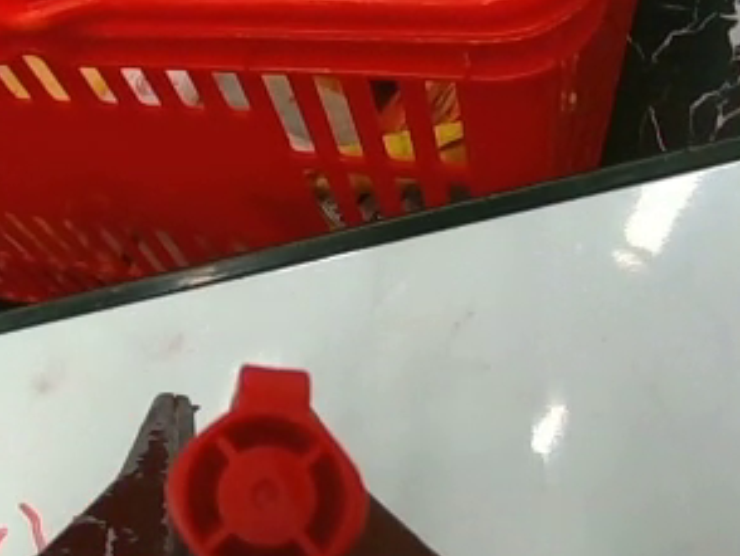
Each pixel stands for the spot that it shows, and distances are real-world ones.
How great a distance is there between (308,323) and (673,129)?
309 millimetres

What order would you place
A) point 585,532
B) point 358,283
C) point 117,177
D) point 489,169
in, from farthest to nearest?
1. point 117,177
2. point 489,169
3. point 358,283
4. point 585,532

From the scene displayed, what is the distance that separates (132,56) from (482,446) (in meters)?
0.13

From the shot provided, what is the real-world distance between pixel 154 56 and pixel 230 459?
0.20 meters

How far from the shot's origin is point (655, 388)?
213 millimetres

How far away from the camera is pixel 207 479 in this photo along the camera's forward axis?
7.7cm

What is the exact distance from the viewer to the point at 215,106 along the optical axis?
0.933 feet

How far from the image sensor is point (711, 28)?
515 mm

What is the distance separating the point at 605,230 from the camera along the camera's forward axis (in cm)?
22.1

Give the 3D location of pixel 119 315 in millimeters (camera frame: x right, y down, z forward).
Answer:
(-62, 9, 240)

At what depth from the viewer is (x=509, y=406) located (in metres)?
0.22

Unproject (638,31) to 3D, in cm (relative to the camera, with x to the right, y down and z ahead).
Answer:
(13.6, -12.6, 52.4)

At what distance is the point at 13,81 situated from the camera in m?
0.31

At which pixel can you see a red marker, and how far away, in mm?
(268, 484), 77 mm

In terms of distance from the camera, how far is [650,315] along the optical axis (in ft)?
0.71

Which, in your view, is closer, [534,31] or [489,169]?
[534,31]

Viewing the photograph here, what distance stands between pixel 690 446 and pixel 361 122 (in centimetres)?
12.1
